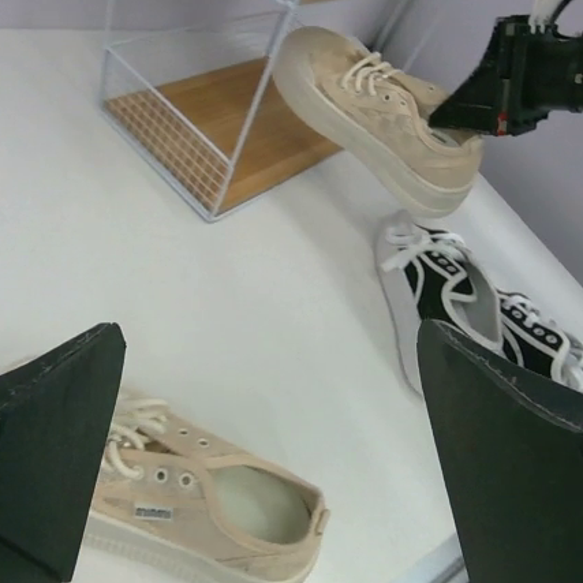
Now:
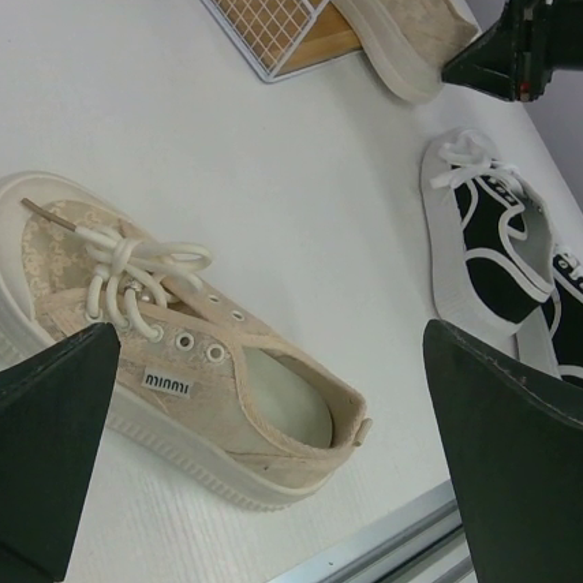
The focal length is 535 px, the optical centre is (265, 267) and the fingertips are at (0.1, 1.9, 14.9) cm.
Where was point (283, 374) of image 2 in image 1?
[256, 481]
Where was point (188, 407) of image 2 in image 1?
[174, 528]
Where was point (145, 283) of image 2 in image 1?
[123, 433]
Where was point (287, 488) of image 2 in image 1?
[275, 581]
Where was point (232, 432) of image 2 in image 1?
[213, 543]
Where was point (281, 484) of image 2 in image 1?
[269, 579]
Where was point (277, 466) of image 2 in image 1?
[256, 565]
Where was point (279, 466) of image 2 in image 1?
[257, 565]
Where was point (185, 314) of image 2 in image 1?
[157, 453]
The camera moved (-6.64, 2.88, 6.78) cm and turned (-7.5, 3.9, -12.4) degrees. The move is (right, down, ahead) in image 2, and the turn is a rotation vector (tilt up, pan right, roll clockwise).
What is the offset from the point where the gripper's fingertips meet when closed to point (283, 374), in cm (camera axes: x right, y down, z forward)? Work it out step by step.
Match in image 1: (256, 481)
Lens distortion: small
With the camera's turn undone = (256, 481) rotated by (7.5, -3.9, 12.4) degrees = (184, 394)
Shift in x = 184 - 283 = -99 px
Pixels from centre = 184 - 265 = -81 px
Depth = (focal length * move right - pixels from centre * move ahead) / shift = (535 * (-6.64) - (-81) * 6.78) / (-99) = (-3552.4 - (-549.18)) / (-99) = -3003.22 / (-99) = 30.3 cm
Right of the camera = (x - centre x) * depth / focal length = (283 - 265) * 30.3 / 535 = 1.0 cm
Down from the camera = (y - centre y) * depth / focal length = (374 - 267) * 30.3 / 535 = 6.1 cm
Offset = (right, down, depth) - fingertips = (1.0, 6.1, 30.3) - (0.1, 1.9, 14.9) = (0.9, 4.2, 15.4) cm
If I closed now, would that point be between the fingertips? no
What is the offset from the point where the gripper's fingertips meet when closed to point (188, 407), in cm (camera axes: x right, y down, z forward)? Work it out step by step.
Match in image 1: (174, 528)
Lens distortion: small
With the camera's turn undone = (174, 528) rotated by (7.5, -3.9, 12.4) degrees = (97, 422)
Shift in x = 97 - 188 = -91 px
Pixels from centre = 97 - 265 = -168 px
Depth = (focal length * move right - pixels from centre * move ahead) / shift = (535 * (-6.64) - (-168) * 6.78) / (-91) = (-3552.4 - (-1139.04)) / (-91) = -2413.36 / (-91) = 26.5 cm
Right of the camera = (x - centre x) * depth / focal length = (188 - 265) * 26.5 / 535 = -3.8 cm
Down from the camera = (y - centre y) * depth / focal length = (407 - 267) * 26.5 / 535 = 6.9 cm
Offset = (right, down, depth) - fingertips = (-3.8, 6.9, 26.5) - (0.1, 1.9, 14.9) = (-3.9, 5.0, 11.6) cm
If I closed now, would that point be between the fingertips? no
